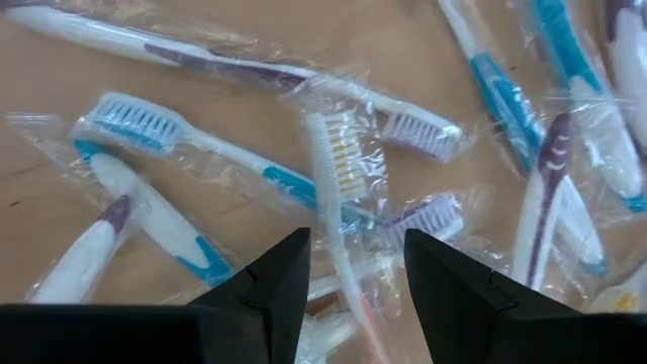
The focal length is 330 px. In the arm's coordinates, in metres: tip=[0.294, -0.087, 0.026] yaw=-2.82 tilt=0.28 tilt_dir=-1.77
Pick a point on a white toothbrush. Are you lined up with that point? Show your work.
White toothbrush: at (339, 202)
Spot straight below the gripper: (351, 236)
Gap right in the picture ~ -0.004 m
Gap up in the picture ~ 0.012 m
Picture right, in the arm's axes = (cos(yaw), sin(yaw)) = (cos(-2.82), sin(-2.82)) = (-0.949, -0.316)
Picture up, in the arm's axes = (-sin(yaw), cos(yaw)) = (0.316, -0.949)
Move = gap right * picture right + gap up * picture up = -0.004 * (-0.949, -0.316) + 0.012 * (0.316, -0.949) = (0.008, -0.010) m
Target = tip + move = (0.294, -0.087) + (0.008, -0.010) = (0.302, -0.097) m
Distance to move = sqrt(0.008**2 + (-0.010)**2) = 0.013 m
Lined up (within 0.02 m)? 0.013 < 0.02, so yes
